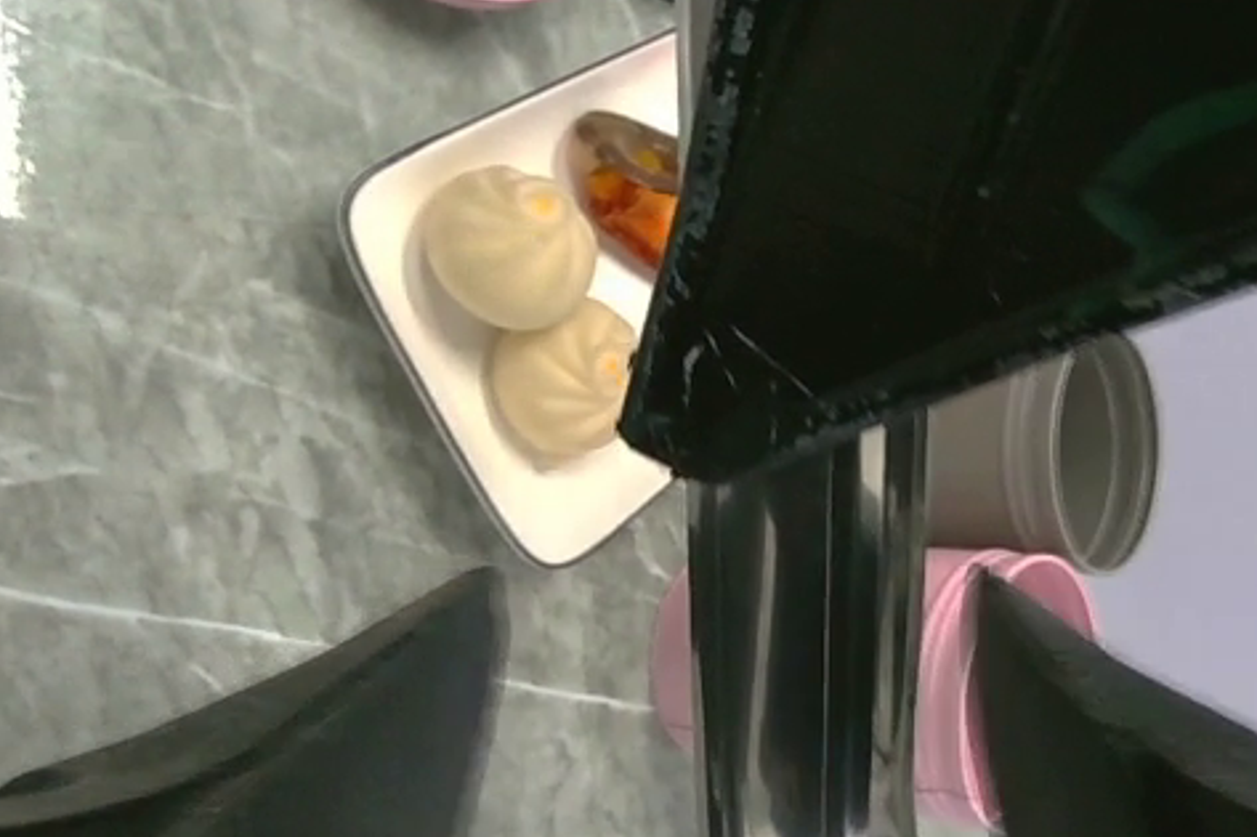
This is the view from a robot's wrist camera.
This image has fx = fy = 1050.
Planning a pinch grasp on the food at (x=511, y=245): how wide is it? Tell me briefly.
For the food at (x=511, y=245), the width is 5.7cm.

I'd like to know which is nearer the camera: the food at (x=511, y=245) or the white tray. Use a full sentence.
When the food at (x=511, y=245) and the white tray are compared by distance to the camera, the closer is the food.

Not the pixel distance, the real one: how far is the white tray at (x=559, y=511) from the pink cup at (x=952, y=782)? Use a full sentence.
As the crow flies, the white tray at (x=559, y=511) to the pink cup at (x=952, y=782) is 17.3cm.

